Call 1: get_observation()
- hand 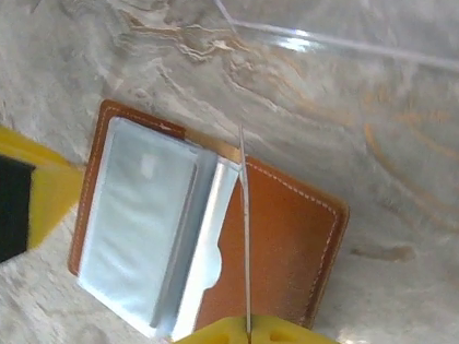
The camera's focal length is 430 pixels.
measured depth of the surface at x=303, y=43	18 cm.
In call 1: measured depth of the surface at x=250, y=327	8 cm.
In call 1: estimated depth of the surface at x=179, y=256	20 cm.
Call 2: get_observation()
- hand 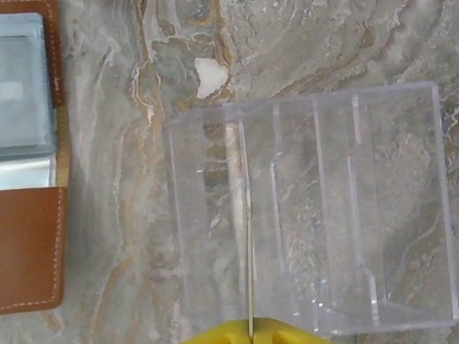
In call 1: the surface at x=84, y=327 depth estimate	26 cm.
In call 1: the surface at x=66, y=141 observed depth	26 cm.
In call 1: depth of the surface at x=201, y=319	19 cm.
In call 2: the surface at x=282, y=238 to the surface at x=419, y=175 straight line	9 cm.
